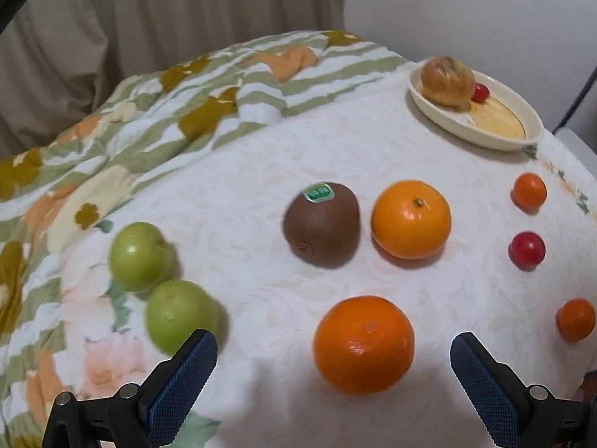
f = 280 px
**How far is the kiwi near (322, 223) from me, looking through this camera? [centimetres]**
17.7 cm

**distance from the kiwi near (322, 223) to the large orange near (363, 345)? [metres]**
0.082 m

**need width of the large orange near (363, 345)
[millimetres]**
56 mm

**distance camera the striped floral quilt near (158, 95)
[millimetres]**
698 mm

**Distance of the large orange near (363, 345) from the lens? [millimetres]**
134 mm

